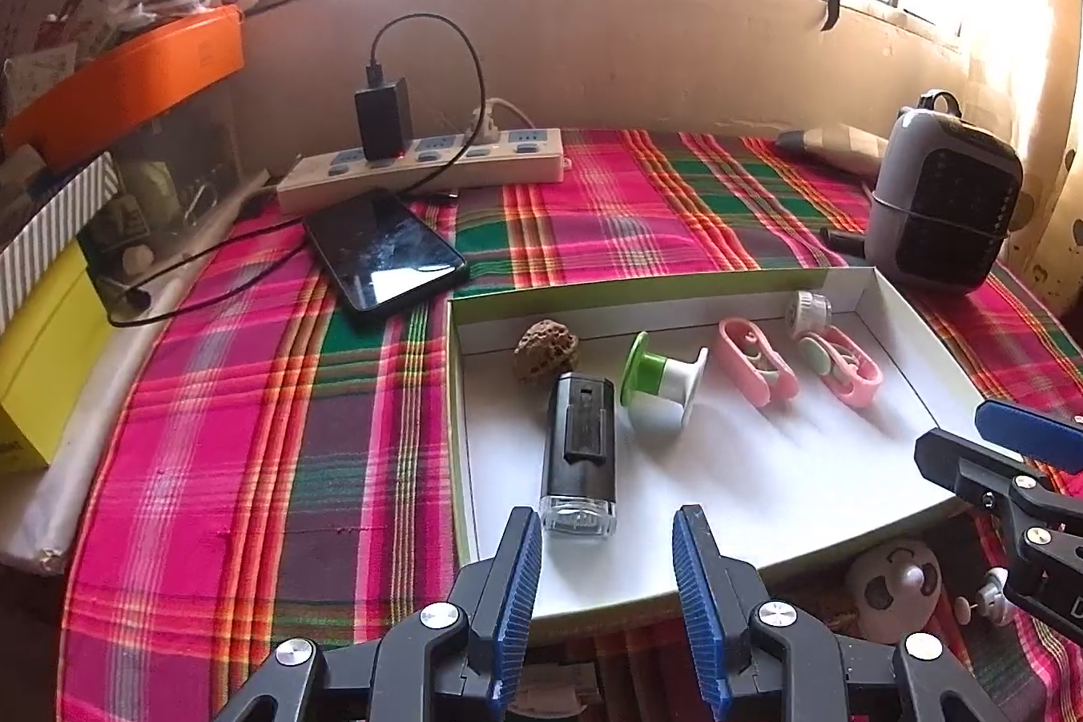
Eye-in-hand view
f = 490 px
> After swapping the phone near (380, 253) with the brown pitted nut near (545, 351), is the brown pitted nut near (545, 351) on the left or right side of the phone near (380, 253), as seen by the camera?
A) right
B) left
B)
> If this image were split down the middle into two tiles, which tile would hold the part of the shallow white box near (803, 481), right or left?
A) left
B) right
B)
